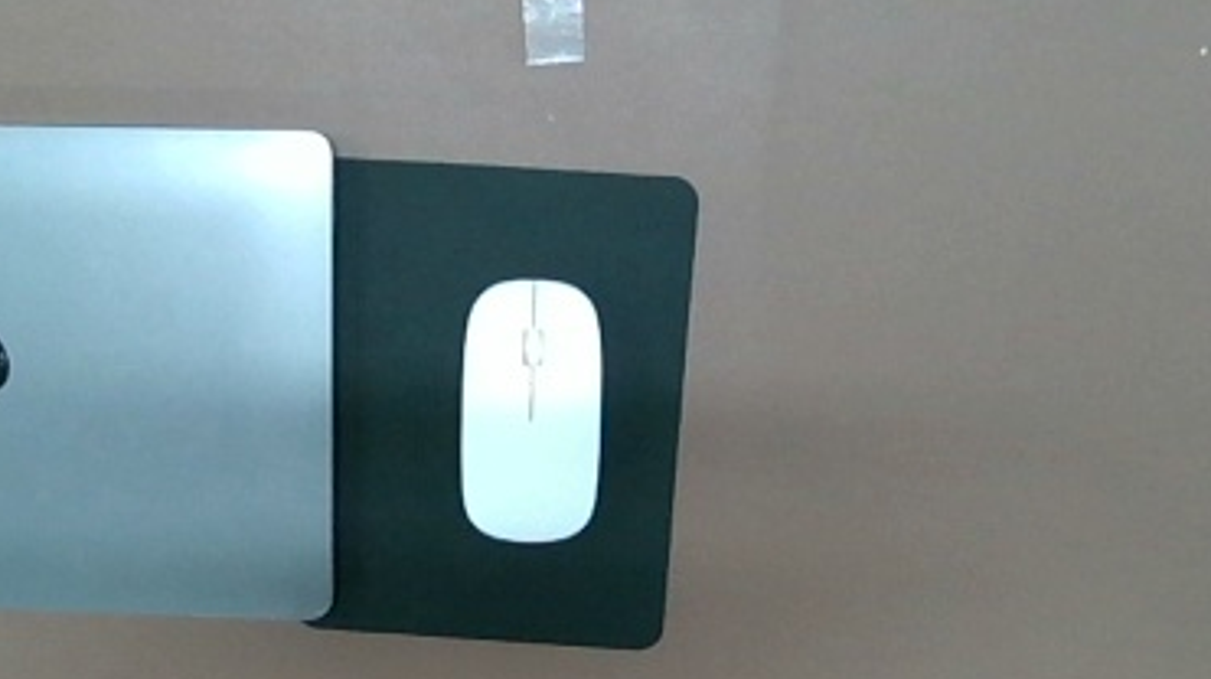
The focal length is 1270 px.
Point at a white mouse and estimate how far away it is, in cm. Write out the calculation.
Pixel: (530, 350)
Edge pixels: (532, 282), (532, 543)
Size in pixels = 543 - 282 = 261 px
True size ≈ 11.3 cm
Distance = focal length · true size / size in pixels = 1270 · 11.3 / 261 = 55.0 cm
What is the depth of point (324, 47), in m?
0.52
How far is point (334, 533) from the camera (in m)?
0.55
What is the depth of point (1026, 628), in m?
0.55
